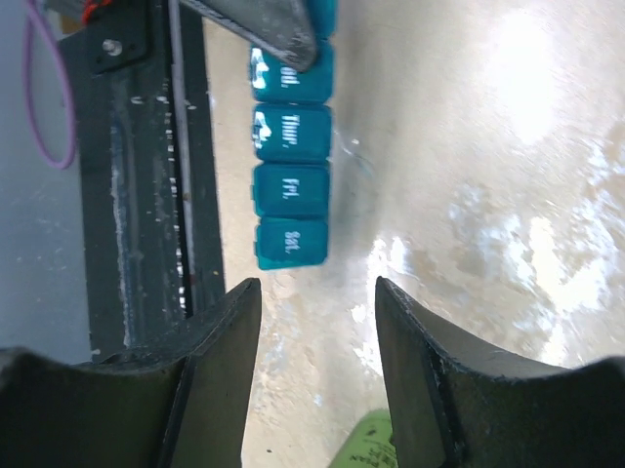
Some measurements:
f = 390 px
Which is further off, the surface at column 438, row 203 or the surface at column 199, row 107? surface at column 199, row 107
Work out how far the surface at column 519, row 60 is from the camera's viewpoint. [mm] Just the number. 220
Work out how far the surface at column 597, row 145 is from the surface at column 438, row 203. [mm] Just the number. 88
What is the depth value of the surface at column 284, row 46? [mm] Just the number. 169
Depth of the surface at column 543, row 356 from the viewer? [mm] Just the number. 216
